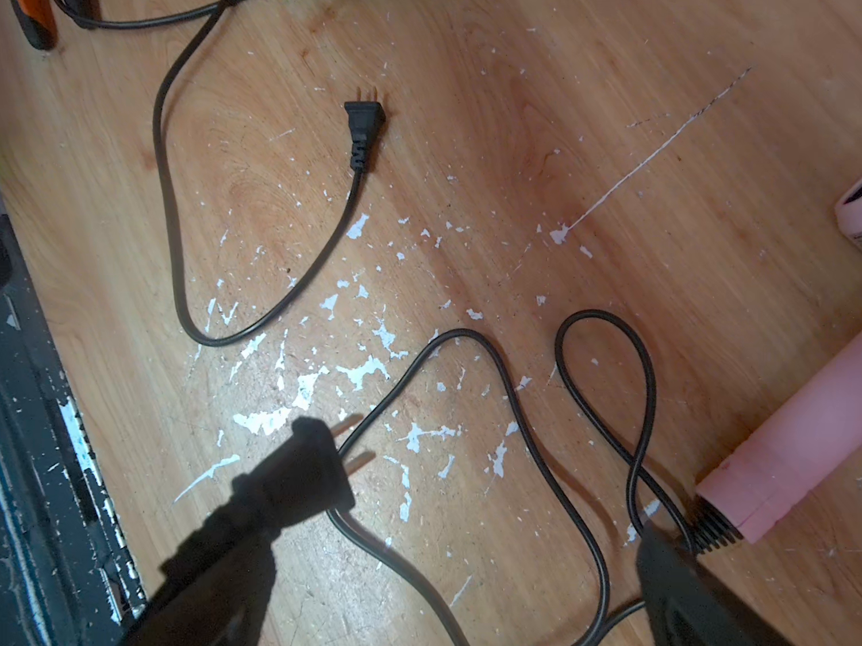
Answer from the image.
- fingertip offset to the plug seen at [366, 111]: Left: 0.066 m, then up: 0.097 m, then forward: 0.245 m.
